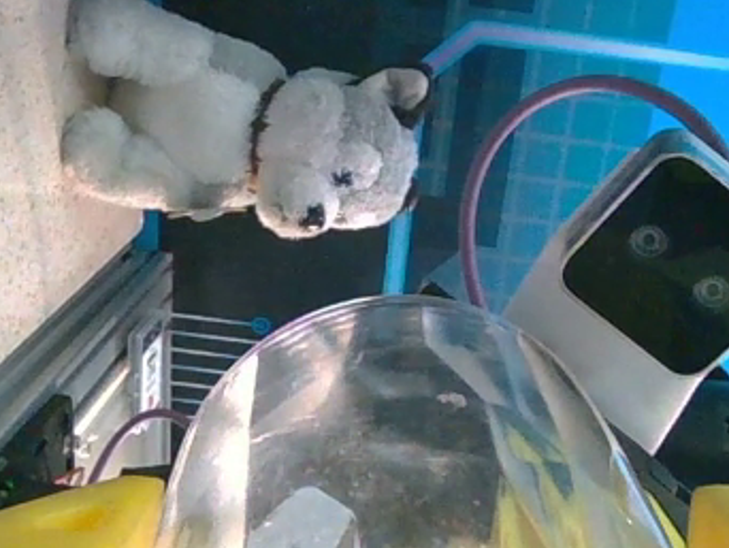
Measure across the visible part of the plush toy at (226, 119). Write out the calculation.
True size ≈ 20.6 cm
Edges: (109, 96), (417, 158)
Size in the image = sqrt((417 - 109)^2 + (158 - 96)^2) = 314 px
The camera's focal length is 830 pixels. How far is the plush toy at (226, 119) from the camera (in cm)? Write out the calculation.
Depth = focal length * true size / size in the image = 830 * 20.6 / 314 = 54.5 cm
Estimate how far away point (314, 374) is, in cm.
9.9
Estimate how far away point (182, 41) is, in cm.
52.1
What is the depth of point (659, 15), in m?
0.664
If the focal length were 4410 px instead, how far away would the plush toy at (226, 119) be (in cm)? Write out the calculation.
Depth = focal length * true size / size in the image = 4410 * 20.6 / 314 = 289.3 cm
